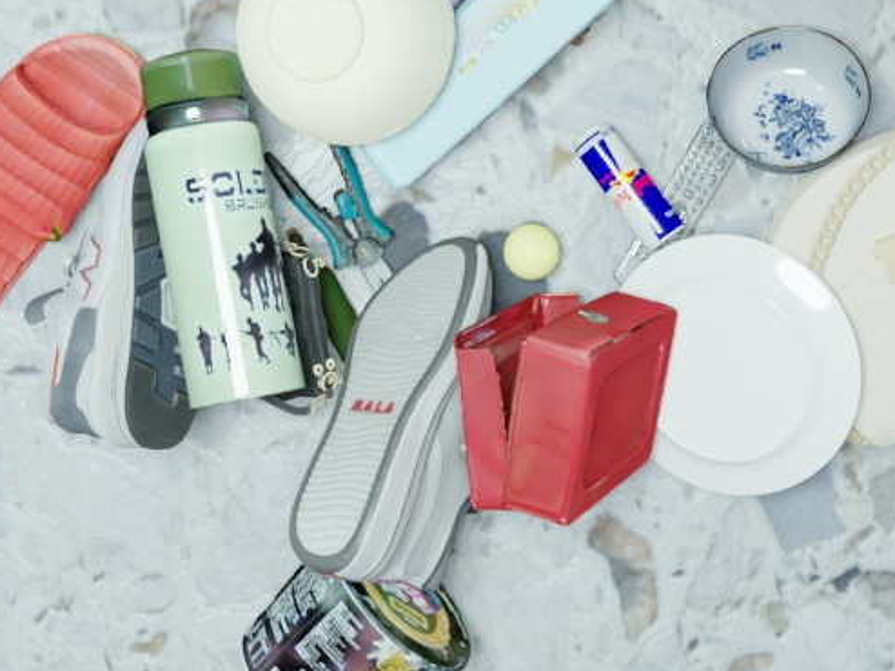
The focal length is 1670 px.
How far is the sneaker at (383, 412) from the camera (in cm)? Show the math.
Opposite edges: (472, 237), (354, 580)
Real size across the view ~ 24.8 cm
Size in the image = sqrt((472 - 354)**2 + (580 - 237)**2) = 363 px
Depth = focal length * real size / size in the image = 1670 * 24.8 / 363 = 114.1 cm
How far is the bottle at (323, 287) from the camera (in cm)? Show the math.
Opposite edges: (291, 228), (318, 360)
Real size across the view ~ 9.6 cm
Size in the image = sqrt((318 - 291)**2 + (360 - 228)**2) = 135 px
Depth = focal length * real size / size in the image = 1670 * 9.6 / 135 = 118.8 cm
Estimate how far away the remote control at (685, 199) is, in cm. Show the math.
Opposite edges: (713, 124), (619, 282)
Real size across the view ~ 13.2 cm
Size in the image = sqrt((713 - 619)**2 + (282 - 124)**2) = 184 px
Depth = focal length * real size / size in the image = 1670 * 13.2 / 184 = 119.8 cm
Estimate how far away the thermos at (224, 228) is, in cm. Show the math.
Opposite edges: (181, 51), (247, 400)
Real size across the view ~ 23.4 cm
Size in the image = sqrt((247 - 181)**2 + (400 - 51)**2) = 355 px
Depth = focal length * real size / size in the image = 1670 * 23.4 / 355 = 110.1 cm
